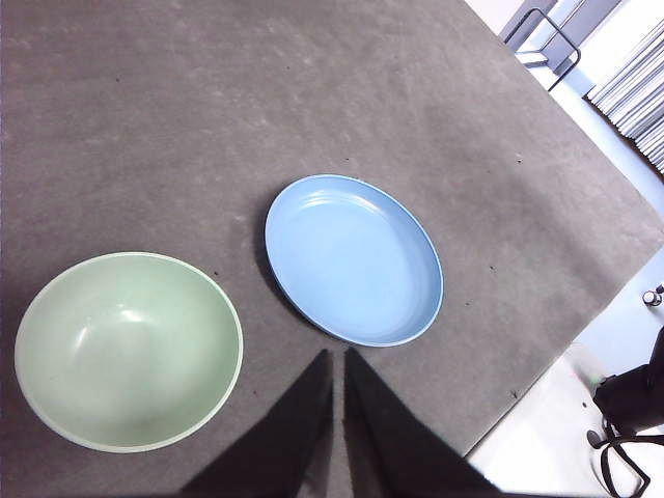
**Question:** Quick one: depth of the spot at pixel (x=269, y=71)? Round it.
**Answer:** 0.61 m

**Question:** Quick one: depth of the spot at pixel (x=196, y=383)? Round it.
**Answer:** 0.34 m

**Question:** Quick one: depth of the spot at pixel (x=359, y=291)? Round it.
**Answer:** 0.47 m

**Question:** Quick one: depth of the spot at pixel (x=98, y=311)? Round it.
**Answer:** 0.35 m

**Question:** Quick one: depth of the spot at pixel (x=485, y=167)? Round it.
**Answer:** 0.71 m

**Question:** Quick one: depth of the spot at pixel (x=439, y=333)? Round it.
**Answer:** 0.50 m

